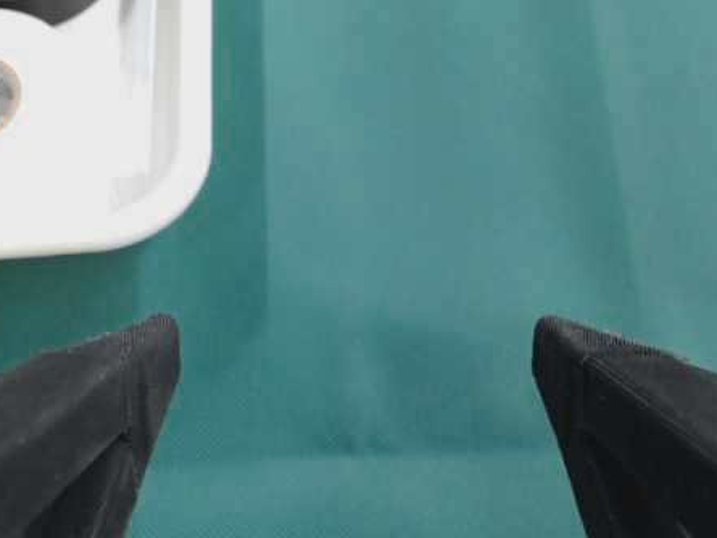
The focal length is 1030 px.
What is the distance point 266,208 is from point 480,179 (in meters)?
0.071

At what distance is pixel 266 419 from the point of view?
0.300 m

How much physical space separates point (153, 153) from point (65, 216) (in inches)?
1.42

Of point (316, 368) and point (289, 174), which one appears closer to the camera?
point (316, 368)

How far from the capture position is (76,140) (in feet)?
1.100

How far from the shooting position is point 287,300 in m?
0.319

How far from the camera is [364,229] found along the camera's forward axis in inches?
12.99

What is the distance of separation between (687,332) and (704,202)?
0.047m

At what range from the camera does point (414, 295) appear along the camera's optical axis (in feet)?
1.043

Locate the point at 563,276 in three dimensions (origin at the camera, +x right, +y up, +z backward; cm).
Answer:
(6.3, -0.2, -32.0)

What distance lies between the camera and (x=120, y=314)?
0.318 meters

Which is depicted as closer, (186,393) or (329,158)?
(186,393)

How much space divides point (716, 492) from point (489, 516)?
190mm

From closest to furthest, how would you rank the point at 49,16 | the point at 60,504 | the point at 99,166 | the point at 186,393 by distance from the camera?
the point at 60,504, the point at 186,393, the point at 99,166, the point at 49,16

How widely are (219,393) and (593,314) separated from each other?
0.115 metres

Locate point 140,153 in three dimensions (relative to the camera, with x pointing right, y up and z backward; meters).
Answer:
(-0.073, 0.039, -0.345)

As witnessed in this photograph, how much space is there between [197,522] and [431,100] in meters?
0.162

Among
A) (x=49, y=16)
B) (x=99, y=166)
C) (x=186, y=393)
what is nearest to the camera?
(x=186, y=393)

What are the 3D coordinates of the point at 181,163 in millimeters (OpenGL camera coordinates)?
(-51, 30, -295)

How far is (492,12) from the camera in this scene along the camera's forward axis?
0.371m

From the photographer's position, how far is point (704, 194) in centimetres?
33.3

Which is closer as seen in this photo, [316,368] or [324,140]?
[316,368]

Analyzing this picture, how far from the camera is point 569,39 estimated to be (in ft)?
1.195
